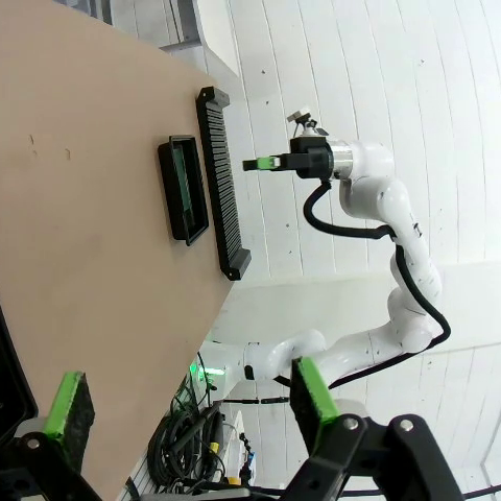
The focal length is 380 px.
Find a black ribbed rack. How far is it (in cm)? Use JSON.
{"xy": [213, 99], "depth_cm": 84.1}
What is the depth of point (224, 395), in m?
1.133
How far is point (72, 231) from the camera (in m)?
0.381
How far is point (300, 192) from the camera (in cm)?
200.2
